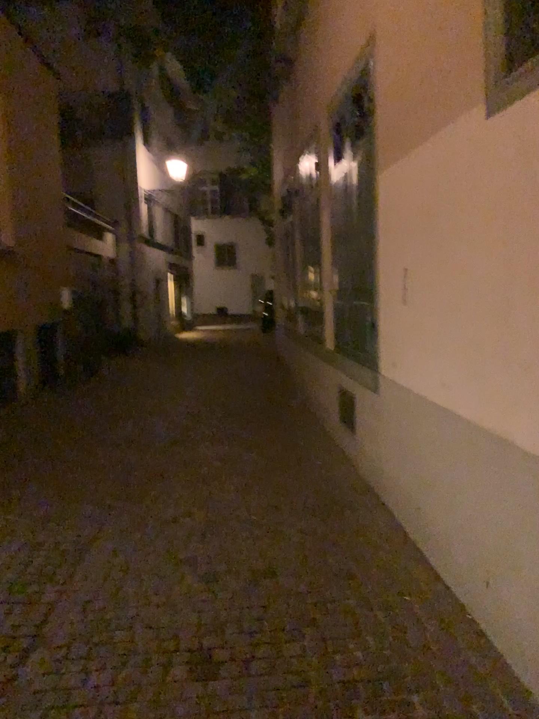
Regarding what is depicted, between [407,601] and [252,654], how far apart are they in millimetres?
780

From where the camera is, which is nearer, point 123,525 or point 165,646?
point 165,646

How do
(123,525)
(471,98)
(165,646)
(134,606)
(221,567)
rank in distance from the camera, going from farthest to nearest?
(123,525) > (221,567) > (134,606) > (165,646) > (471,98)

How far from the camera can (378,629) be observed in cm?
257

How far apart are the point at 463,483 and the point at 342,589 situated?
84 cm

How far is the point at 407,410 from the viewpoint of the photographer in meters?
3.33

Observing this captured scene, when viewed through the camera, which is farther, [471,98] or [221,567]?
[221,567]

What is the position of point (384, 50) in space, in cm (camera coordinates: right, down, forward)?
(66, -171, 340)

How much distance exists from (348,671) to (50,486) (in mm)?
2980

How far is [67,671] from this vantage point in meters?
2.42

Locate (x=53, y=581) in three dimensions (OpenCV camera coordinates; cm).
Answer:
(-113, 121, 315)

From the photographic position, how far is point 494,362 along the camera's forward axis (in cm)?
223

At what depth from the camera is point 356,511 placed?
12.7ft

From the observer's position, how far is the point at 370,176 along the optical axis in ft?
13.0

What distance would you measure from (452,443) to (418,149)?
56.3 inches

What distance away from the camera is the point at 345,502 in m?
4.03

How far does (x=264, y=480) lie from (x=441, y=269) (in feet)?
7.93

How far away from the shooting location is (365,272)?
14.1ft

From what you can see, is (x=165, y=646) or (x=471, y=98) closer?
(x=471, y=98)

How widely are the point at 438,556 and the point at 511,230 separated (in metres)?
1.68

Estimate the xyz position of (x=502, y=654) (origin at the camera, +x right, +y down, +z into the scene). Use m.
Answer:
(0.90, 1.16, 2.30)

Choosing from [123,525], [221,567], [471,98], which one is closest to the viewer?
[471,98]

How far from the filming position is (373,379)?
172 inches
